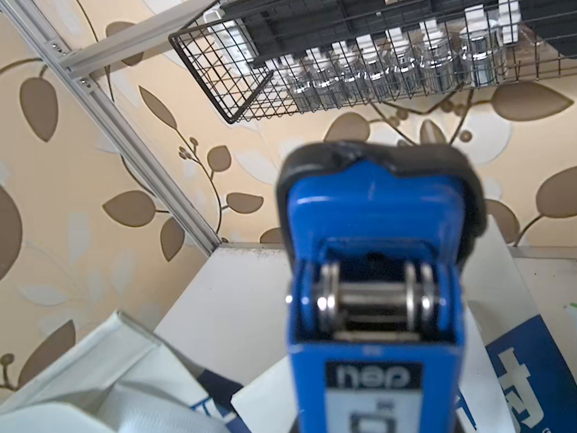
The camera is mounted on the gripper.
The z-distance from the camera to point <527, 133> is 16.0 in.
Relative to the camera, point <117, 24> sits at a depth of 25.2 in.
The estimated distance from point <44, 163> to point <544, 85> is 31.1 in.
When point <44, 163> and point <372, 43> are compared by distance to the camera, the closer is point <372, 43>.
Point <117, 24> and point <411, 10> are 21.3 in apart.
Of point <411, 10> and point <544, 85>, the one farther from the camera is point <544, 85>.
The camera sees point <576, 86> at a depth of 13.7 in.
